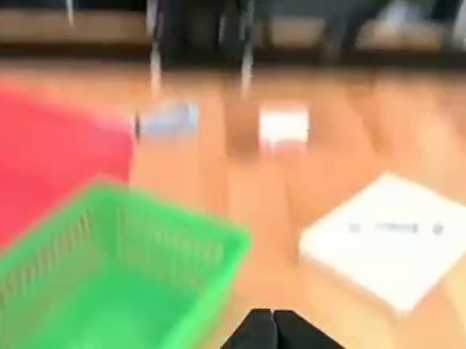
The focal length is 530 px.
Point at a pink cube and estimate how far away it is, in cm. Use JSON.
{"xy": [283, 123], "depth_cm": 47.4}
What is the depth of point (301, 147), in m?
0.487
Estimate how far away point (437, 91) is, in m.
0.610
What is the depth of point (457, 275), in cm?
36.4
